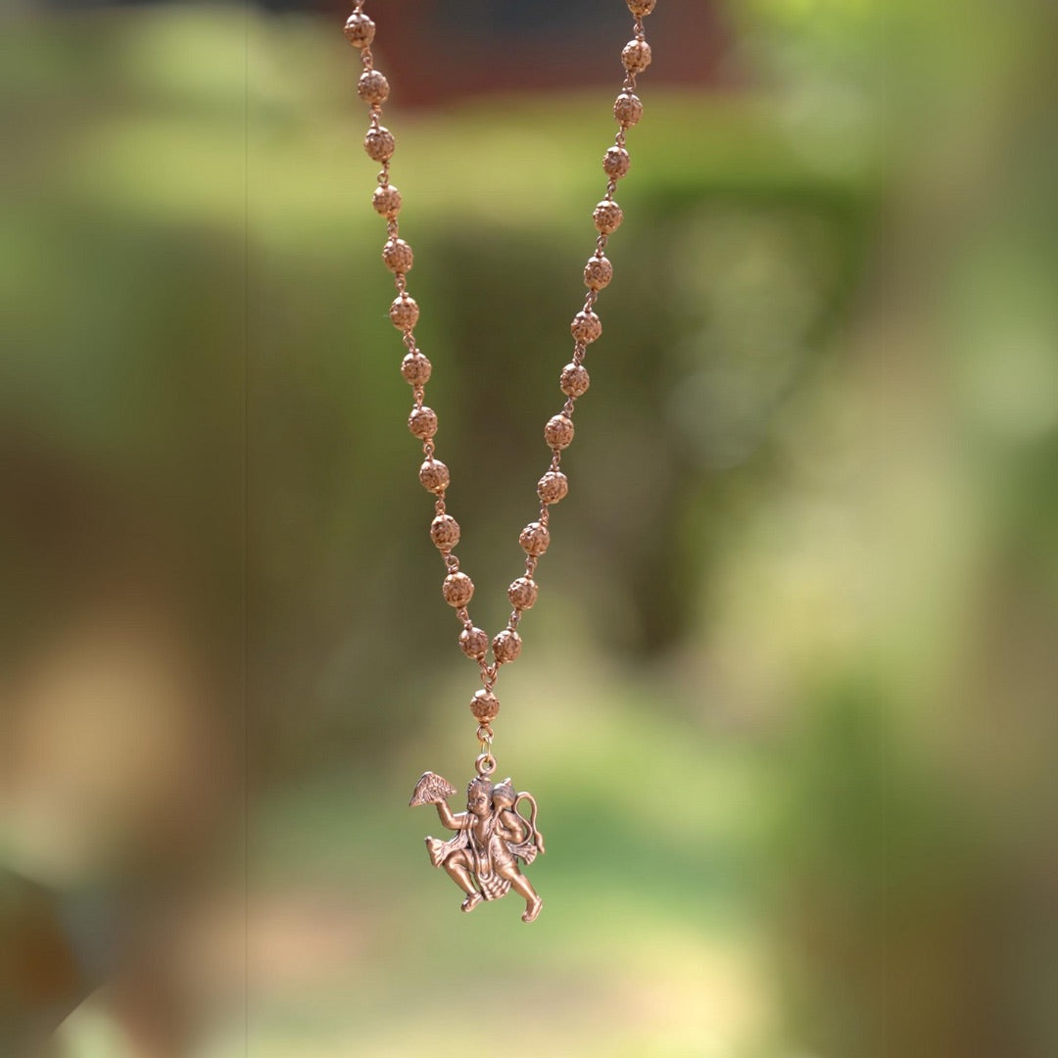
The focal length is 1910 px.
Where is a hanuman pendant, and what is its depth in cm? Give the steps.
Pixel: (485, 838)
Edge pixels: (434, 772), (527, 921)
Apparent size = √((527 − 434)² + (921 − 772)²) = 176 px
Real size ≈ 4.4 cm
Distance = focal length × real size ÷ apparent size = 1910 × 4.4 ÷ 176 = 47.8 cm
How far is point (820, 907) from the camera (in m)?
0.542
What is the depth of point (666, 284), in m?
0.544
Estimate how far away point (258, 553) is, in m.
0.542
